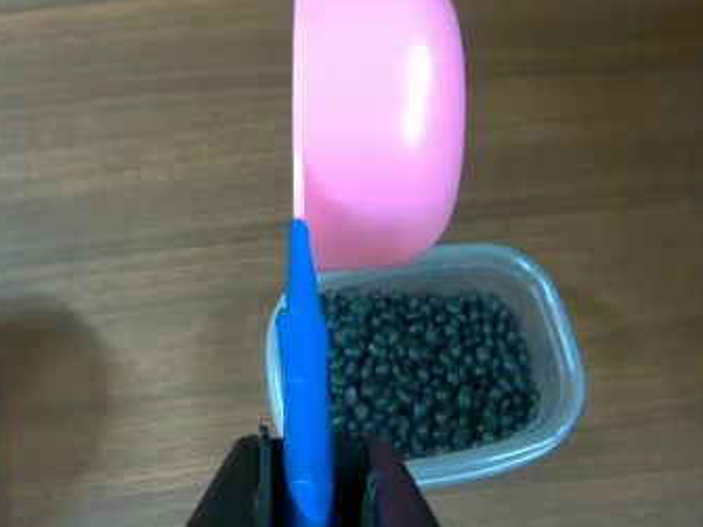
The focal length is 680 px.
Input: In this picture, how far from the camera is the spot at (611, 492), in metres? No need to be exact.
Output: 0.41 m.
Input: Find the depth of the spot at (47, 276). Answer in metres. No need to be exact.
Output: 0.44 m.
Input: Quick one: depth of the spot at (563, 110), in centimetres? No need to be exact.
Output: 51 cm.
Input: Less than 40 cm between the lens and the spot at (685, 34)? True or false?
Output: False.
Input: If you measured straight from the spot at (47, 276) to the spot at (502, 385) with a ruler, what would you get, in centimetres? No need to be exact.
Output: 30 cm.
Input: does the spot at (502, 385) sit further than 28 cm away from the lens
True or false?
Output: True.
